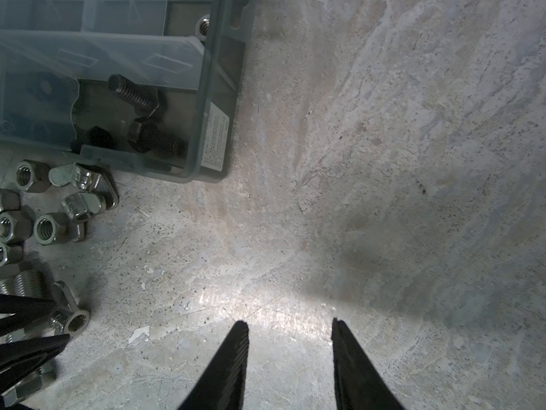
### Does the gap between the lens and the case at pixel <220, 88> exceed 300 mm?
no

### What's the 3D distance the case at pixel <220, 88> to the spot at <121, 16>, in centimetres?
8.2 cm

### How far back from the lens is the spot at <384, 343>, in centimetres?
14.3 cm

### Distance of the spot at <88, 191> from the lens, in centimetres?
19.0 cm

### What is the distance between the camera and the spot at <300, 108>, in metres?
0.161 m

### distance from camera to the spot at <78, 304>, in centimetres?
20.5 cm

